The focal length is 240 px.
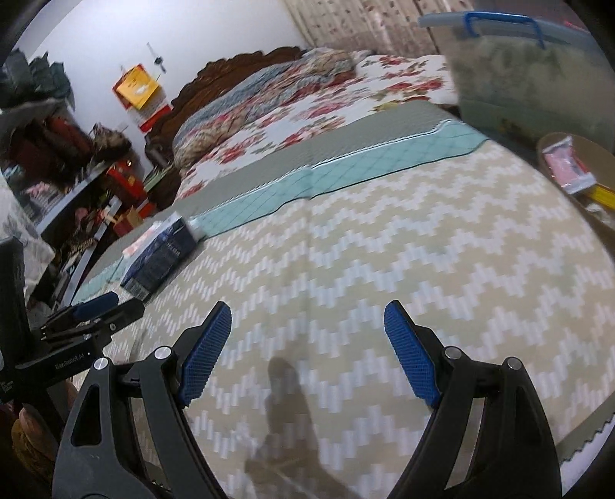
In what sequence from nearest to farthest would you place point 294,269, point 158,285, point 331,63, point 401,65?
point 294,269 → point 158,285 → point 401,65 → point 331,63

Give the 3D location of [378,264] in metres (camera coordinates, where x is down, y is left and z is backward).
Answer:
(0.013, -0.052, -0.165)

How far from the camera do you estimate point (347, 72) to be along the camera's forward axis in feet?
3.673

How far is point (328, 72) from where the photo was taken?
114.6 centimetres

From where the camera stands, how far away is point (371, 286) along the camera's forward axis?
6.13 inches

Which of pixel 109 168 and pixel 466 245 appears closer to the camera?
pixel 466 245

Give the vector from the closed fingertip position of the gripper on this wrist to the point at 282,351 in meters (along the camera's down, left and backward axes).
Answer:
(0.033, 0.017, -0.017)

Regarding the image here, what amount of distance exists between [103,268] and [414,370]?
740 millimetres

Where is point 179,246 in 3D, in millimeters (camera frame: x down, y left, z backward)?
(-1, 161, -271)

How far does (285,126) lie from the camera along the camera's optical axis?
864 mm

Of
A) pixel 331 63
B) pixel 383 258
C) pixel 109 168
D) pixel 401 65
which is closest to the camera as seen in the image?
pixel 383 258

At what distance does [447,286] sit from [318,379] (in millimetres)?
99

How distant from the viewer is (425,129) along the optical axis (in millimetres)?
282

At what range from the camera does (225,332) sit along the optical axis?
106 mm

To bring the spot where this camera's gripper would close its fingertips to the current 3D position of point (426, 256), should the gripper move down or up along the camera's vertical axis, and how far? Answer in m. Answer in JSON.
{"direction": "up", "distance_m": 0.030}

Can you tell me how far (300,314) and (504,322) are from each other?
0.448ft

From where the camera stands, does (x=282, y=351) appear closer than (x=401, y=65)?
Yes

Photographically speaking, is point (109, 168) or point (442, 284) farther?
point (109, 168)

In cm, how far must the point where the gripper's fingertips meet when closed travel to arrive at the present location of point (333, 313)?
3.0

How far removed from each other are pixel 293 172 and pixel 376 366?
284 mm

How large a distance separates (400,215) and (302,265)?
0.306 ft

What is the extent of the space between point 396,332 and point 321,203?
17.3 centimetres

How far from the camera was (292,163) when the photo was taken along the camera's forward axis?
365mm

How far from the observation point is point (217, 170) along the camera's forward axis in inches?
32.32

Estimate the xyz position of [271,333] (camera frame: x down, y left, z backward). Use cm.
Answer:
(6.1, 2.5, -16.0)

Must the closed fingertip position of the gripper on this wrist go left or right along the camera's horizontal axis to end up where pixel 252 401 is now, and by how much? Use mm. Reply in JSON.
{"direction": "left", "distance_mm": 36}

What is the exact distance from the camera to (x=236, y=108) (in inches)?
56.67
